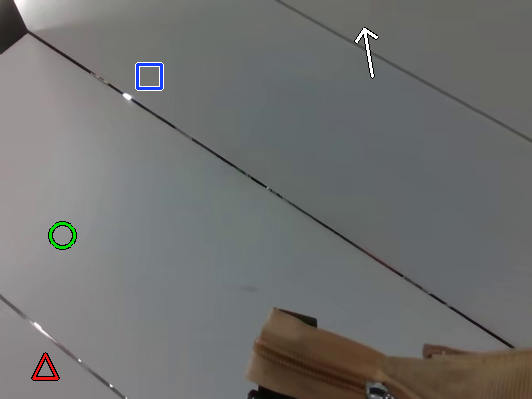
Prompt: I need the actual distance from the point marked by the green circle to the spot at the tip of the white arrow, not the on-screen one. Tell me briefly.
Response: Looks like 59.3 centimeters.

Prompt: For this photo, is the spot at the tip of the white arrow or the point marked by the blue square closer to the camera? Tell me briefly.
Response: The spot at the tip of the white arrow, by the look of it.

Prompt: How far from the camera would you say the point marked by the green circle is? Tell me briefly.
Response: The point marked by the green circle sits about 83.4 centimeters away.

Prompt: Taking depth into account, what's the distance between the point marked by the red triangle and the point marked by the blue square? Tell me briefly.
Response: I'd say 48.1 centimeters.

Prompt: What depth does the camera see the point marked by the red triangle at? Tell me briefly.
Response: That's 74.8 centimeters.

